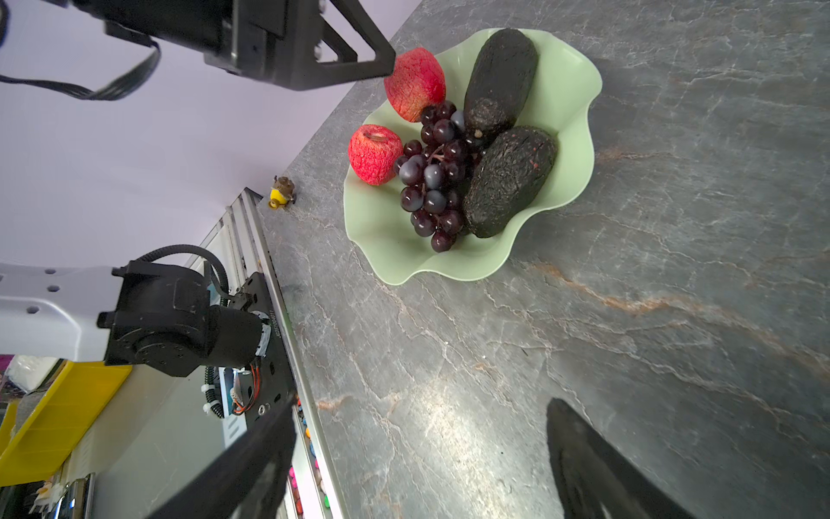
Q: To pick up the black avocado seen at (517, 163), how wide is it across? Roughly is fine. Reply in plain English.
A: From the image, the width of the black avocado seen at (517, 163) is estimated at 4 cm.
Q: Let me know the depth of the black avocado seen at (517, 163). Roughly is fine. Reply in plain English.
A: The z-distance from the camera to the black avocado seen at (517, 163) is 20 cm.
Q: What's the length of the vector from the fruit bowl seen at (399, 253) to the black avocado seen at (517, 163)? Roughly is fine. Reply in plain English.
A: A string stretched from the fruit bowl seen at (399, 253) to the black avocado seen at (517, 163) would measure 12 cm.
